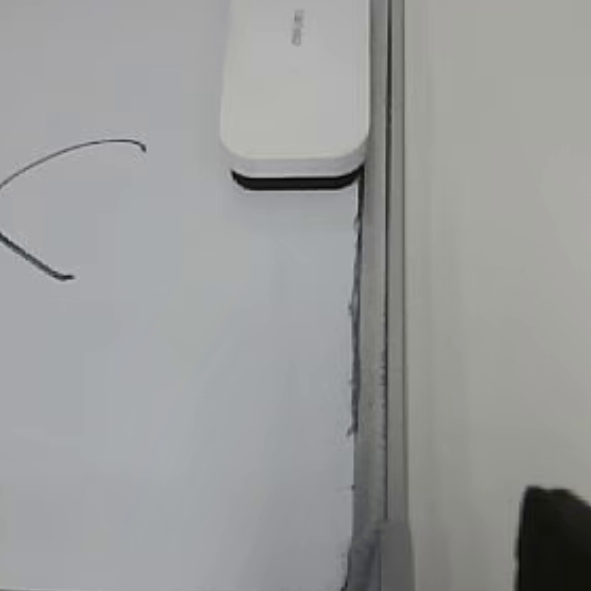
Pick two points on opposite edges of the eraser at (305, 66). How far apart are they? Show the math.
Actual span ~ 6.4 cm
Edge pixels: (223, 66), (369, 66)
Span in pixels = 369 - 223 = 146 px
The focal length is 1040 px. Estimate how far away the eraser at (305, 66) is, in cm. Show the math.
Distance = focal length * actual span / span in pixels = 1040 * 6.4 / 146 = 45.6 cm
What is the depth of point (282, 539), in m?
0.343
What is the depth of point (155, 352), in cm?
39.1
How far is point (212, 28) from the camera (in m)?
0.494
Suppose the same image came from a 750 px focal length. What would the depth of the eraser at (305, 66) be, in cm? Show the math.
Distance = focal length * actual span / span in pixels = 750 * 6.4 / 146 = 32.9 cm
